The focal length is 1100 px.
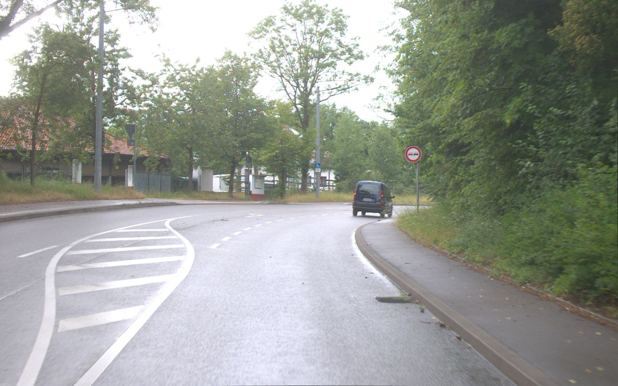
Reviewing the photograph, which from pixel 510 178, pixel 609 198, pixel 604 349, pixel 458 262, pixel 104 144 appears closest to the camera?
pixel 604 349

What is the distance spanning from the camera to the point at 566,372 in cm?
817

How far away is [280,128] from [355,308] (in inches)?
2257

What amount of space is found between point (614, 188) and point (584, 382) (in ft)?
16.3

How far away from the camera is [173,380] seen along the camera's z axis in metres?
8.28

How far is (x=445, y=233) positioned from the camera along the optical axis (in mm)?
23151

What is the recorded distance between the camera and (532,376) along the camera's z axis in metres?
7.98

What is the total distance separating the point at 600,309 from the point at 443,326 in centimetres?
163

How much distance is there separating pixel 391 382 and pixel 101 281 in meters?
7.59

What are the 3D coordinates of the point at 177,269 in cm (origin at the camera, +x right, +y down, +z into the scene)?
(-204, 126, 1738)

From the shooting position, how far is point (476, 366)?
8.97 metres

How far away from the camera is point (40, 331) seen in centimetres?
1053

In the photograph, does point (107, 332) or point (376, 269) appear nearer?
point (107, 332)

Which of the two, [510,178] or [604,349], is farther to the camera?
[510,178]

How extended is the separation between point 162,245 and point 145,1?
21.8 meters

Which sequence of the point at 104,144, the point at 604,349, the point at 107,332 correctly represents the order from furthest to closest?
the point at 104,144, the point at 107,332, the point at 604,349

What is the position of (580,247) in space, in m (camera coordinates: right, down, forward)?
(3.01, 0.64, 12.13)

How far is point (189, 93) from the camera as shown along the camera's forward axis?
207 ft

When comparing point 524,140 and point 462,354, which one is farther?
point 524,140

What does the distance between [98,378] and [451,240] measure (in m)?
13.7

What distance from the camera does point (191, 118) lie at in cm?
6214

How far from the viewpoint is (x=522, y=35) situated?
16198 mm

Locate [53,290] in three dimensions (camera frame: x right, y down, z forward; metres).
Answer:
(-3.16, 1.25, 13.75)
